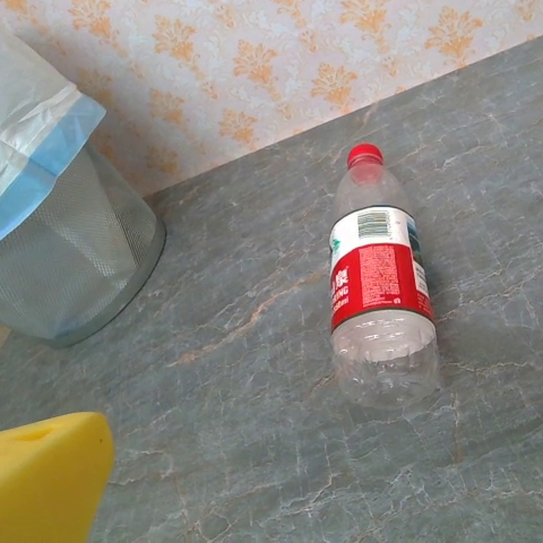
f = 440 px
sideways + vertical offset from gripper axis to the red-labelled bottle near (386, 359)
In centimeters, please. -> Right: 3.2 cm, down: 8.5 cm.
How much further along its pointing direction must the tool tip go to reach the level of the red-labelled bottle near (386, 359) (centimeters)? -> Approx. 13.5 cm.
